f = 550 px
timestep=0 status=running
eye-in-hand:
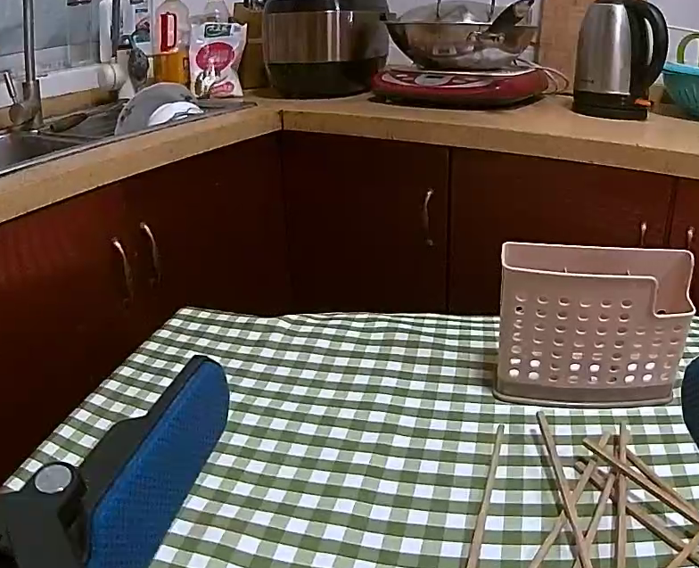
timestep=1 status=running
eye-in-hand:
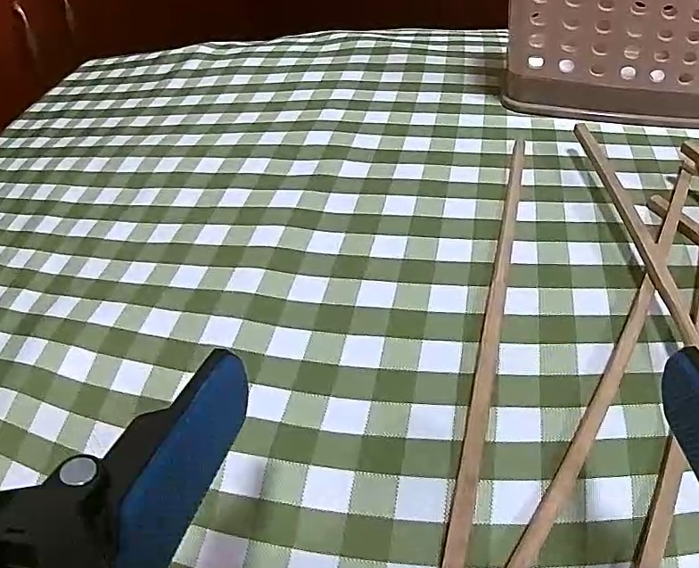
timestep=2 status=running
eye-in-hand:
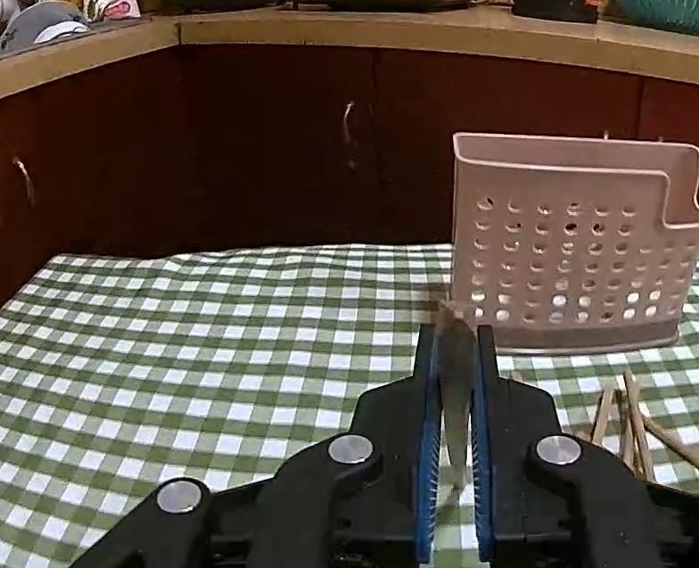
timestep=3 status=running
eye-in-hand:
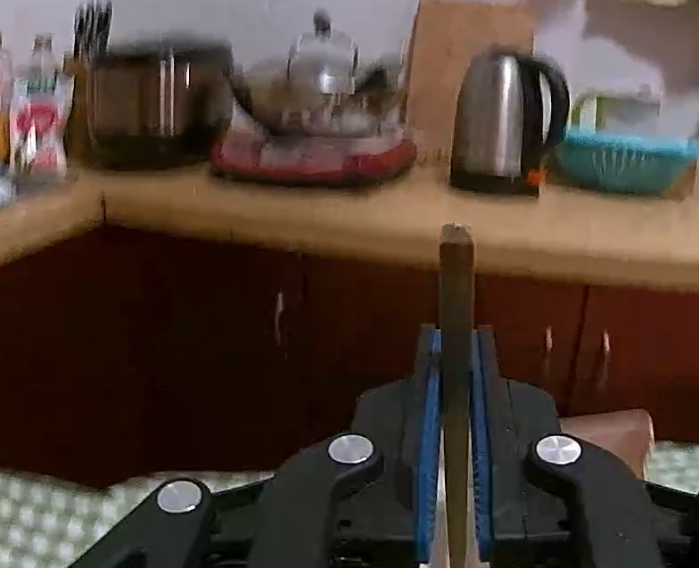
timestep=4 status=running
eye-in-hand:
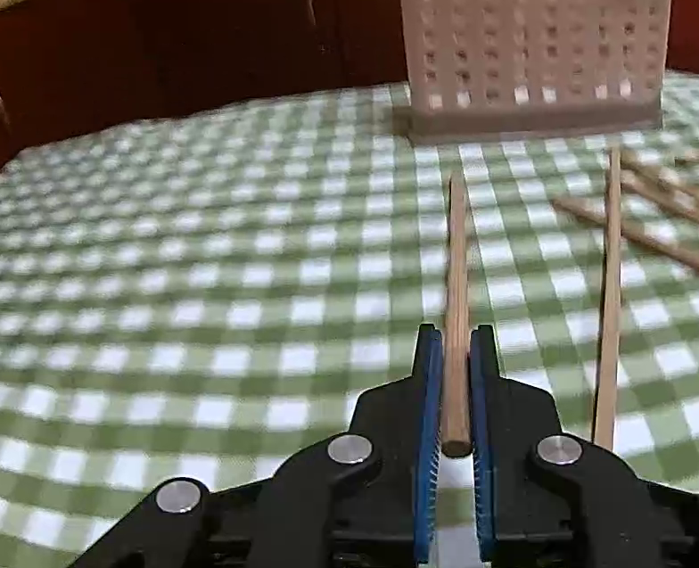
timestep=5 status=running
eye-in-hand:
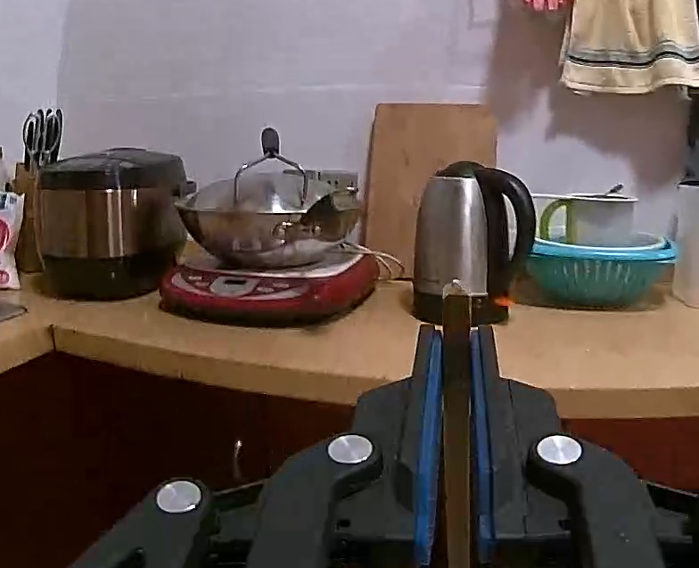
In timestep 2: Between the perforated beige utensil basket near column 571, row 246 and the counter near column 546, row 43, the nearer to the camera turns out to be the perforated beige utensil basket.
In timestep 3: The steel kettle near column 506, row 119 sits 77.5 cm from the camera.
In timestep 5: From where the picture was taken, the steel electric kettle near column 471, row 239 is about 76.5 cm away.
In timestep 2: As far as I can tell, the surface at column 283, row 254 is 53.4 cm from the camera.
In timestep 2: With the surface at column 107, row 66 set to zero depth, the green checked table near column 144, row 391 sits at -34.7 cm.
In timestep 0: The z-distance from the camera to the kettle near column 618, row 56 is 82.9 cm.
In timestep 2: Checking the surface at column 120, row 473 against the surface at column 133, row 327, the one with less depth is the surface at column 120, row 473.
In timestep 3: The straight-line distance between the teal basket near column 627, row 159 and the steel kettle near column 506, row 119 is 22.5 cm.
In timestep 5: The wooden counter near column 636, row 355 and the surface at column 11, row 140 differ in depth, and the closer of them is the wooden counter near column 636, row 355.
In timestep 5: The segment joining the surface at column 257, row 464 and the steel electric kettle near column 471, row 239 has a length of 43.1 cm.
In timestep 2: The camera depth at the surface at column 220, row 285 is 47.7 cm.
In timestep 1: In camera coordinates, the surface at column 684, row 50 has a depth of 25.2 cm.
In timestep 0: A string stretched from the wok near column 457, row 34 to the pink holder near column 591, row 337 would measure 71.4 cm.
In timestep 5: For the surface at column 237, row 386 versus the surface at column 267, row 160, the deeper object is the surface at column 267, row 160.
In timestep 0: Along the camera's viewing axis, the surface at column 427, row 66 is 103.6 cm out.
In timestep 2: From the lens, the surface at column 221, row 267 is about 50.6 cm away.
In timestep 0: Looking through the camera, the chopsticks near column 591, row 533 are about 35.1 cm away.
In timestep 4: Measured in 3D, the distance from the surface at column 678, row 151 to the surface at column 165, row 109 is 85.8 cm.
